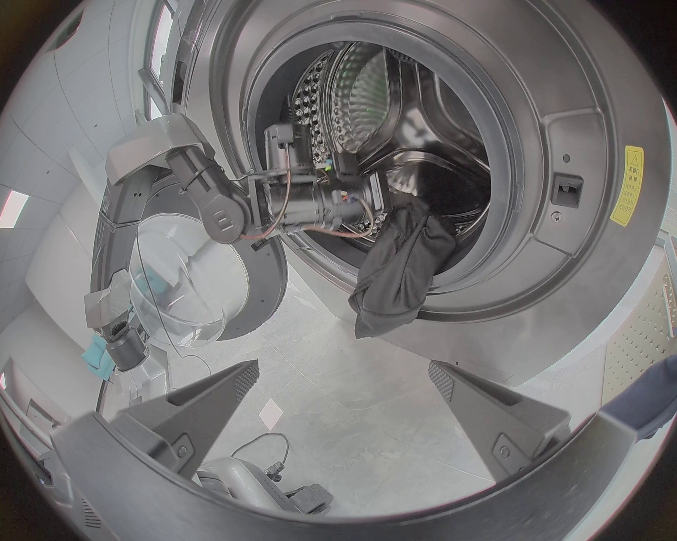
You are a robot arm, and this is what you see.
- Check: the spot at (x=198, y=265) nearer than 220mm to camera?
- no
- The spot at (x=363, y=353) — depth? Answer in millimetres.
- The camera is 534mm from the spot at (x=363, y=353).
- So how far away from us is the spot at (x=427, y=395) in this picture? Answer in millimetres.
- The spot at (x=427, y=395) sits about 375mm away.
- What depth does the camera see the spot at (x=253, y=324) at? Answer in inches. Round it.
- Close to 18in.
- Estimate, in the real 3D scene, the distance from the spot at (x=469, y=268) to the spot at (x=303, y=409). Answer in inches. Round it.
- ~23in
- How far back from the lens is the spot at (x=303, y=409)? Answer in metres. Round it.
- The depth is 0.48m.
